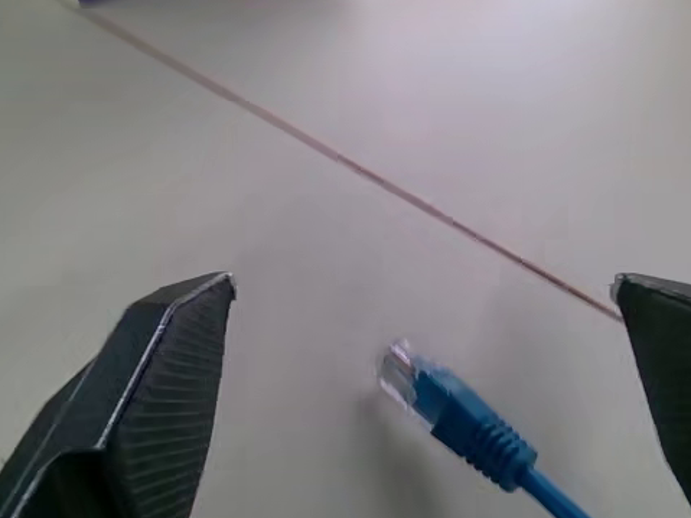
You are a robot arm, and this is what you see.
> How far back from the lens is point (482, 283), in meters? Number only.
0.161
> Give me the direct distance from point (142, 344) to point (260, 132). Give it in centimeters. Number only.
13.5
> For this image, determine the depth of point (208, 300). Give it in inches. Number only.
3.5
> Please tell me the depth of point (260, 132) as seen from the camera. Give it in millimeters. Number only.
193
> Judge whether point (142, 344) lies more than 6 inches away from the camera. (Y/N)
N.
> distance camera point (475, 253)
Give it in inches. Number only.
6.6
